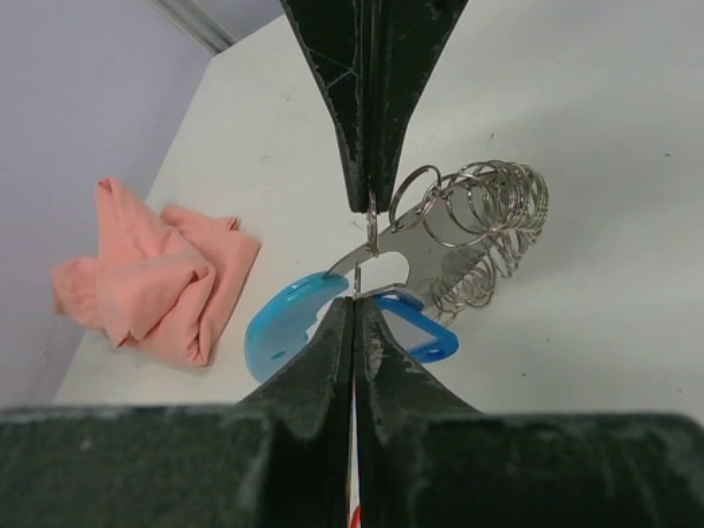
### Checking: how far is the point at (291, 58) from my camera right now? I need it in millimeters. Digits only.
584

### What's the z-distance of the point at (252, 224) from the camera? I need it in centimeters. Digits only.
47

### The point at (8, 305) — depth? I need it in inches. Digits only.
22

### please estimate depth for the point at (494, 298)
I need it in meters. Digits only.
0.28

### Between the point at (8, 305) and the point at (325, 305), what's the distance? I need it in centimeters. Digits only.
53

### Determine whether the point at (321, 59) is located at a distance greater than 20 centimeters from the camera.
no

